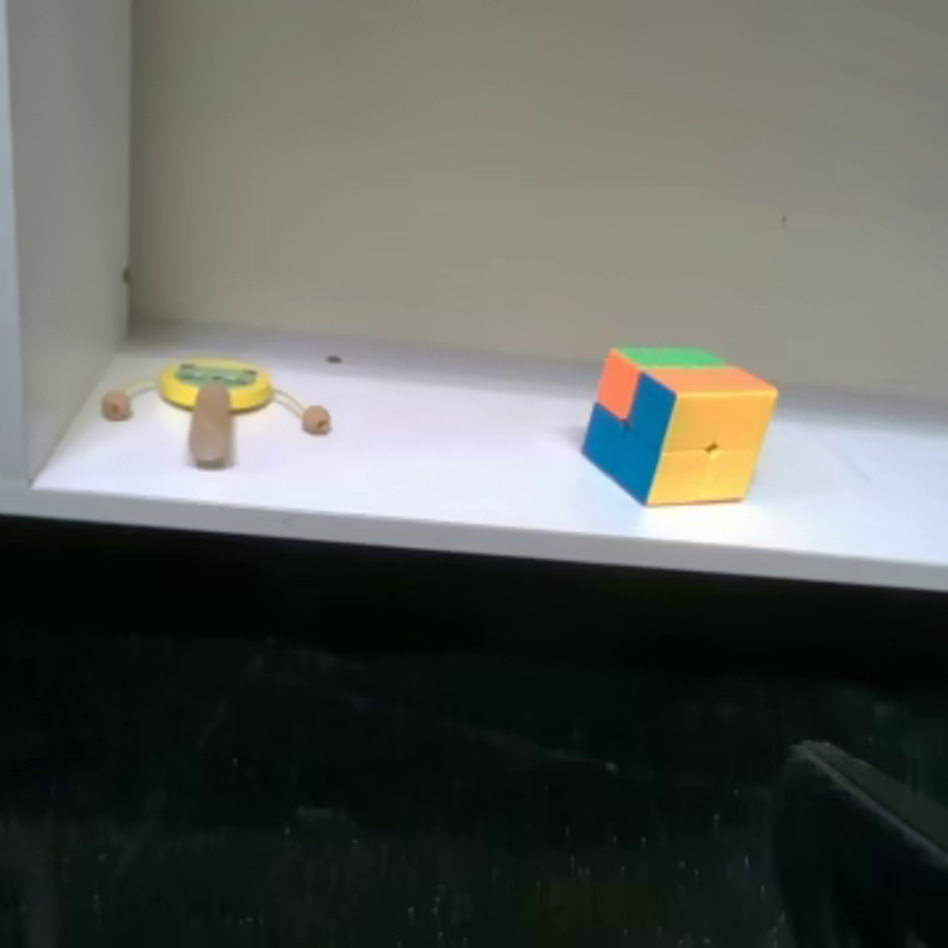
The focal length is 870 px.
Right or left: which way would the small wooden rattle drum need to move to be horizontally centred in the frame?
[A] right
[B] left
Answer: A
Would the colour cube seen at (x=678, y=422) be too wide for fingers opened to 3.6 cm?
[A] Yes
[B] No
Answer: A
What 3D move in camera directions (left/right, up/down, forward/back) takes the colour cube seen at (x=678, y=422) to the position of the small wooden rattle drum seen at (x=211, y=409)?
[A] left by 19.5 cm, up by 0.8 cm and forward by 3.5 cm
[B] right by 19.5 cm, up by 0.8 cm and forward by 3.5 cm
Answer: A
